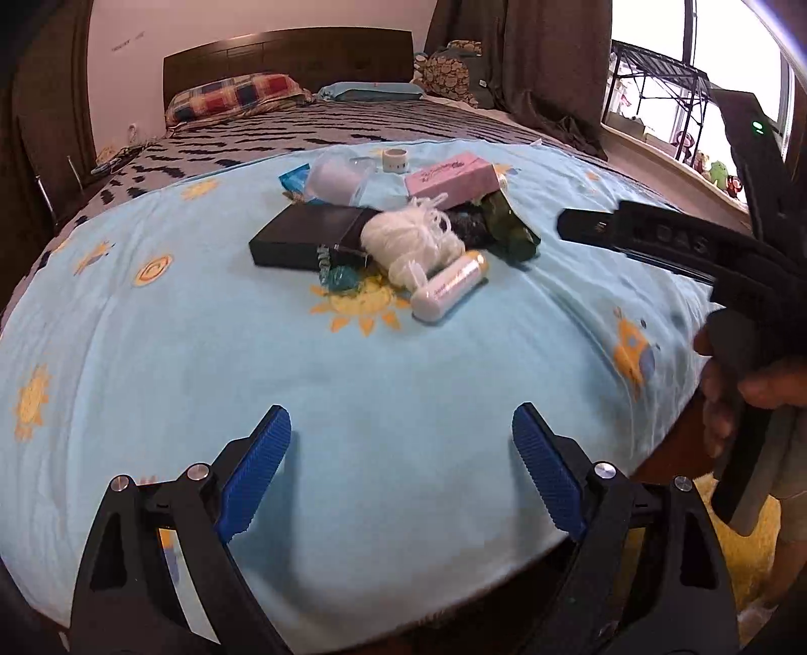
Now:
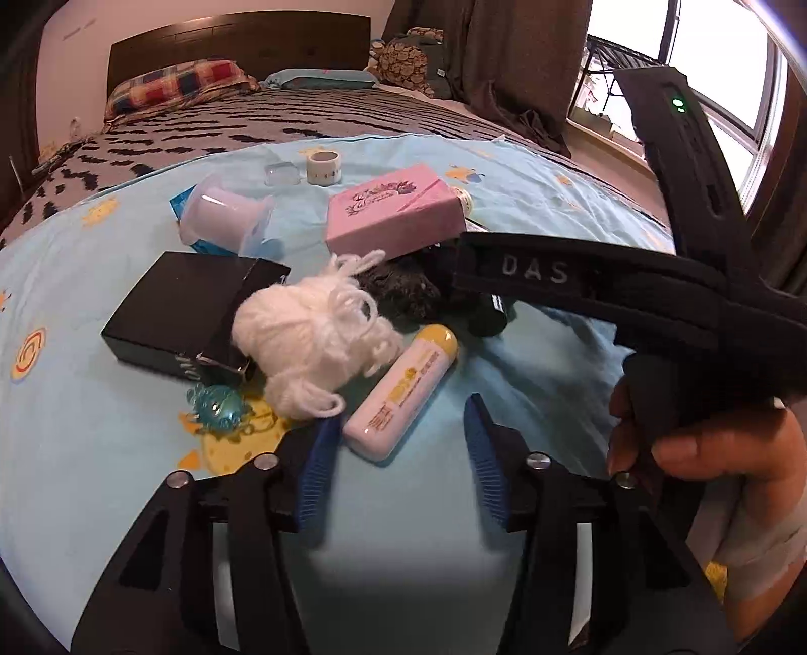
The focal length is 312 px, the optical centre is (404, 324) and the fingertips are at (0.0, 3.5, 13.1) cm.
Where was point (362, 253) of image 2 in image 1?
[433, 196]
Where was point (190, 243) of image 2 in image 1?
[305, 201]
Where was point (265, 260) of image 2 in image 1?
[369, 208]
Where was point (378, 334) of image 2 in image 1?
[452, 238]
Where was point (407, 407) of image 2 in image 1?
[455, 290]
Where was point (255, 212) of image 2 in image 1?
[361, 180]
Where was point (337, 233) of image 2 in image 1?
[416, 191]
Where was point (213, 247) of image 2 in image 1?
[325, 204]
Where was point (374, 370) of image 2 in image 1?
[449, 260]
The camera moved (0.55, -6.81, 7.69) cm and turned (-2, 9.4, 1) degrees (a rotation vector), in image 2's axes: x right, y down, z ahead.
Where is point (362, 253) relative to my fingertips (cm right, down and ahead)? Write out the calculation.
Match in image 1: (433, 196)
Lens distortion: too large to triangulate
Estimated depth ≈ 15.8 cm
Right of the camera = (x - centre x) · depth / focal length = (362 - 404) · 15.8 / 312 = -2.1 cm
Down from the camera = (y - centre y) · depth / focal length = (253 - 324) · 15.8 / 312 = -3.6 cm
From the fingertips = (right, down, depth) - fingertips = (-2.1, -3.6, 15.8) - (0.0, 3.5, 13.1) = (-2.1, -7.1, 2.7) cm
Between the fingers? no
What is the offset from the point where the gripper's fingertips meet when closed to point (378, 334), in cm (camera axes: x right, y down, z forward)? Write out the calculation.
Match in image 1: (452, 238)
Lens distortion: small
Corrected for the turn = (452, 238) rotated by (2, -9.4, -1) degrees = (399, 227)
Parallax in y = 227 - 334 = -107 px
Pixels from centre = 227 - 324 = -97 px
Depth = (focal length · move down - pixels from centre · move ahead) / parallax = (312 · (-6.81) - (-97) · 7.69) / (-107) = (-2124.72 - (-745.93)) / (-107) = -1378.79 / (-107) = 12.9 cm
Right of the camera = (x - centre x) · depth / focal length = (378 - 404) · 12.9 / 312 = -1.1 cm
Down from the camera = (y - centre y) · depth / focal length = (334 - 324) · 12.9 / 312 = 0.4 cm
From the fingertips = (right, down, depth) - fingertips = (-1.1, 0.4, 12.9) - (0.0, 3.5, 13.1) = (-1.1, -3.1, -0.2) cm
Between the fingers? no
